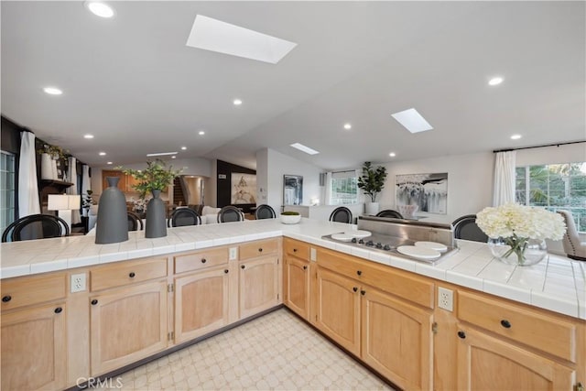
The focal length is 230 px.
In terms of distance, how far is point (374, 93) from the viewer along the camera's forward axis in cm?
364

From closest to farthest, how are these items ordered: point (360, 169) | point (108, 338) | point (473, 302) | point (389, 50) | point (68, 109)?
1. point (473, 302)
2. point (108, 338)
3. point (389, 50)
4. point (68, 109)
5. point (360, 169)

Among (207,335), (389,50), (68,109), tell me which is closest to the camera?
(207,335)

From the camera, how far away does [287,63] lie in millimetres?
2486

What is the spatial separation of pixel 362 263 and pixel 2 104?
4.21 metres

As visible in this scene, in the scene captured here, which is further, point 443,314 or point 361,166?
point 361,166

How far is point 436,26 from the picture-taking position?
6.71ft

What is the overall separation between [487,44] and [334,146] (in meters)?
4.44

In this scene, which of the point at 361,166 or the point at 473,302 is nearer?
the point at 473,302

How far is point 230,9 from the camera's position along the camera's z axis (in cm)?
157

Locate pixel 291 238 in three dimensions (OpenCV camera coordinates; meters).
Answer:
(-0.01, 0.44, 2.34)

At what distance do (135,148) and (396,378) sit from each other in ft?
23.6

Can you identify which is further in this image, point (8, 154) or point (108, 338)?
point (8, 154)

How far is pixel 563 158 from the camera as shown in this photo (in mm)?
4734

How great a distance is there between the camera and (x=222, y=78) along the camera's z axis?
8.75ft

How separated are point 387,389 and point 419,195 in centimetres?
632

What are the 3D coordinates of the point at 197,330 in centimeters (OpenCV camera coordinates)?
(-80, 113, 192)

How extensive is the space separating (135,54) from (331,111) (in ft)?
11.0

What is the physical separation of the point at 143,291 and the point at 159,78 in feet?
6.96

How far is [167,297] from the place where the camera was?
1.75 m

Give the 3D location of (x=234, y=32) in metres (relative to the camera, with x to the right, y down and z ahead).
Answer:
(-0.53, -1.49, 2.10)

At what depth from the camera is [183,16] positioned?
159 cm

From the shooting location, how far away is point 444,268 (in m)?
1.27
